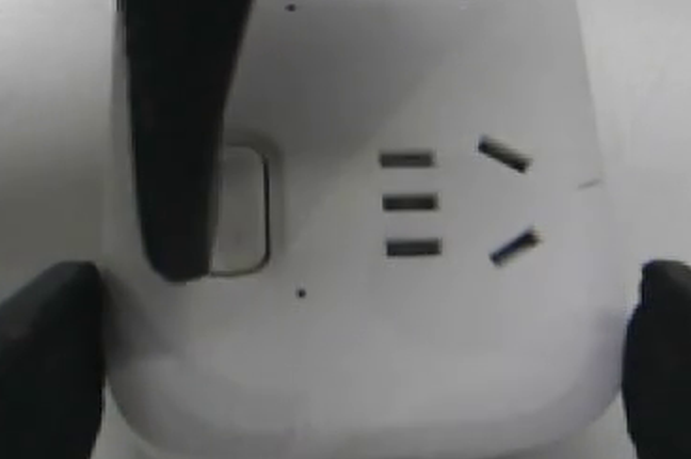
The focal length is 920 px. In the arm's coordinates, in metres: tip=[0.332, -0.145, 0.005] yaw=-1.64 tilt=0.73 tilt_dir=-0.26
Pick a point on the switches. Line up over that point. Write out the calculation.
Switches: at (240, 207)
Going straight down, the gripper lands at: (376, 366)
Offset right in the picture ≈ -0.018 m
Offset up in the picture ≈ 0.020 m
Picture right, in the arm's axes = (cos(yaw), sin(yaw)) = (cos(-1.64), sin(-1.64)) = (-0.069, -0.998)
Picture up, in the arm's axes = (-sin(yaw), cos(yaw)) = (0.998, -0.069)
Move = offset right × picture right + offset up × picture up = -0.018 × (-0.069, -0.998) + 0.020 × (0.998, -0.069) = (0.021, 0.017) m
New position = tip + move = (0.332, -0.145) + (0.021, 0.017) = (0.353, -0.128) m
Distance to move = √(0.021² + 0.017²) = 0.027 m
Lined up before moving (within 0.02 m)? 0.027 ≥ 0.02, so no
